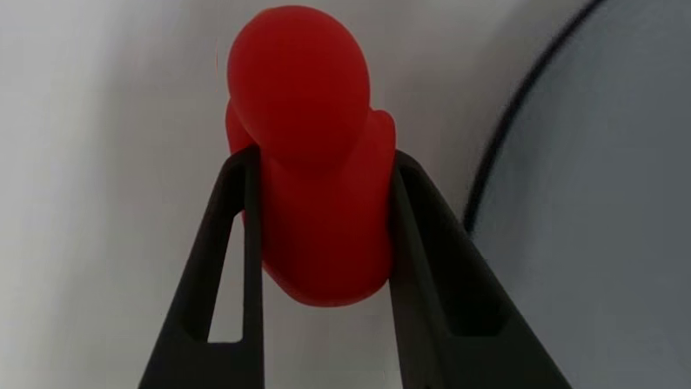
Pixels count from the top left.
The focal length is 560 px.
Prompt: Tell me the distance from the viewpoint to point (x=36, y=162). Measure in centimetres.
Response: The depth is 15.3 centimetres.

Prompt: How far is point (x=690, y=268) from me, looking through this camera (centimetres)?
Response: The depth is 16.3 centimetres.

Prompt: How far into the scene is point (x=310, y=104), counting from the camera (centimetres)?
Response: 9.5 centimetres, roughly.

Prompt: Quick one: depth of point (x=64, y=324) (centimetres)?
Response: The camera is 15.2 centimetres from point (x=64, y=324).

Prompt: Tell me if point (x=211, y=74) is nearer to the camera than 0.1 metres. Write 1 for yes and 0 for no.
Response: 0

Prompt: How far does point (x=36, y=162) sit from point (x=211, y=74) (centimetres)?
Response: roughly 5.7 centimetres

